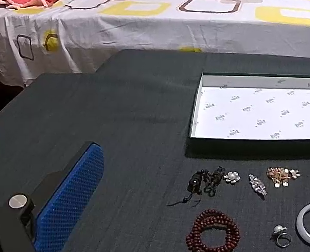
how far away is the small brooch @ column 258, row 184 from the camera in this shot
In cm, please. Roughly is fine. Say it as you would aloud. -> Thirty-six centimetres.
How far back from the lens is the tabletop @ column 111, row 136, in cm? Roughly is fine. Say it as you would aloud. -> Forty-nine centimetres.
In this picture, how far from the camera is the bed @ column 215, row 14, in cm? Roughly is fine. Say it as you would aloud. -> Eighty centimetres.
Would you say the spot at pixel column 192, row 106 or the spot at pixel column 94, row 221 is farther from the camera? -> The spot at pixel column 192, row 106.
